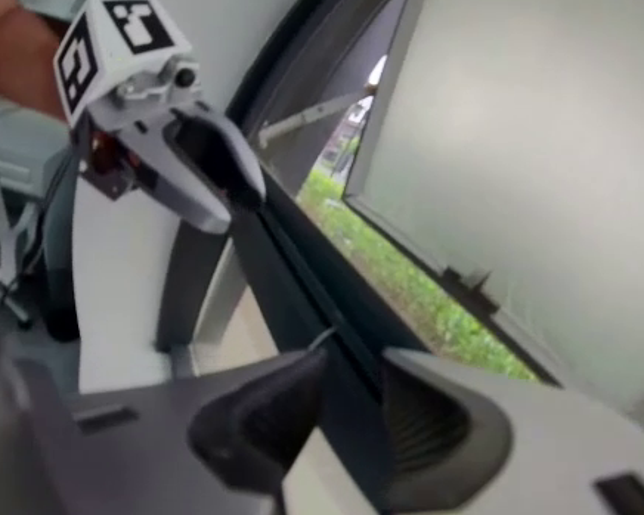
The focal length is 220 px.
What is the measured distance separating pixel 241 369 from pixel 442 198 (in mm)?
444

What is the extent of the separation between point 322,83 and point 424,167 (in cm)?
29.4

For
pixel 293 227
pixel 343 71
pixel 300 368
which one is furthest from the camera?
pixel 343 71

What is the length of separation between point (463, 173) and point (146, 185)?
45.4 cm

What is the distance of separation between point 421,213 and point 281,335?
382 mm

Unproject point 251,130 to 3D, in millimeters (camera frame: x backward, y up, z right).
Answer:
(-374, 235, -136)

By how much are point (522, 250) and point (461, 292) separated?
128 millimetres

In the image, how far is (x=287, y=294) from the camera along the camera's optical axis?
19.8 cm

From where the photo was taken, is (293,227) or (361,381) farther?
(293,227)

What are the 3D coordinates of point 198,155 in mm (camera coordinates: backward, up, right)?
(-181, 91, -115)

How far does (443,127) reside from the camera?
362 mm

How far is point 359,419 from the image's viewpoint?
0.424 ft

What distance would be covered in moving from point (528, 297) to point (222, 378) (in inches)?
16.83

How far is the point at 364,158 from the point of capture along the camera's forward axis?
1.750ft

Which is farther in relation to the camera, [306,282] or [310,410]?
[306,282]

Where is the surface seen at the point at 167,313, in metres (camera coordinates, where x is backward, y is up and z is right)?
(-0.611, -0.174, -0.470)

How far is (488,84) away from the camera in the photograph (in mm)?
267

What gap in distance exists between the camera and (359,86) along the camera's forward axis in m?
0.464

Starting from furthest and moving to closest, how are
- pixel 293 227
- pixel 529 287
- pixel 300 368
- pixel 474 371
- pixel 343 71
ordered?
pixel 343 71 → pixel 529 287 → pixel 293 227 → pixel 300 368 → pixel 474 371

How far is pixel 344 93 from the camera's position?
459 millimetres

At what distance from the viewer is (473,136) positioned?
12.49 inches

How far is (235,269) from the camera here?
2.066 feet

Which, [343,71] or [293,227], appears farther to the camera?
[343,71]
